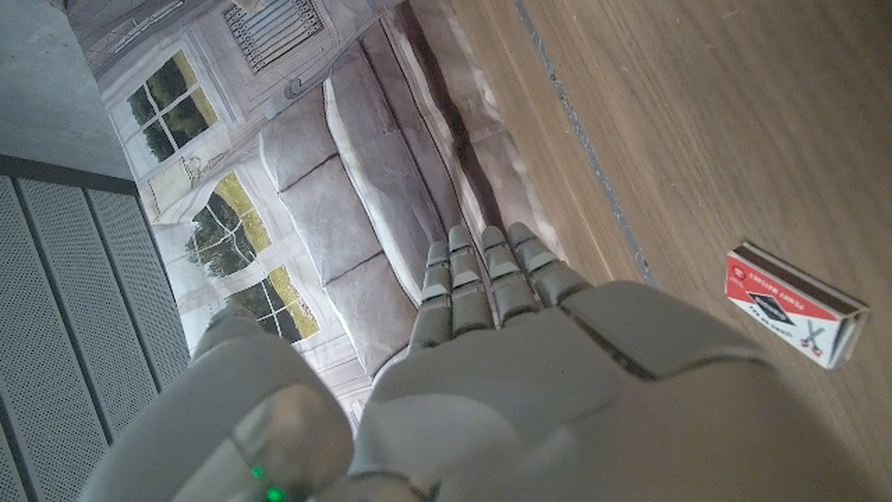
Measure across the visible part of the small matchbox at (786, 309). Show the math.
Real span ≈ 3.4 cm
Endpoints: (774, 332), (806, 273)
Span in the image = √((806 - 774)² + (332 - 273)²) = 67 px
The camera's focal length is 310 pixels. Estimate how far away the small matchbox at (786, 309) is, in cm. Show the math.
Depth = focal length · real span / span in the image = 310 · 3.4 / 67 = 15.7 cm
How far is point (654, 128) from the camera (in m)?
0.215
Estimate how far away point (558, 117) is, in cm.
35.8
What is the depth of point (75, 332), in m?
1.103
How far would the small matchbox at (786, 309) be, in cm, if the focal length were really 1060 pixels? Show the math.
Depth = focal length · real span / span in the image = 1060 · 3.4 / 67 = 53.8 cm
